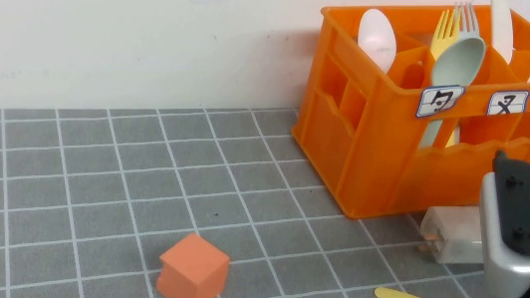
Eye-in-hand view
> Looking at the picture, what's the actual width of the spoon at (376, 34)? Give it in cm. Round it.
4
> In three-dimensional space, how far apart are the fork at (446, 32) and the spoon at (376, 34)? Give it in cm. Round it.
8
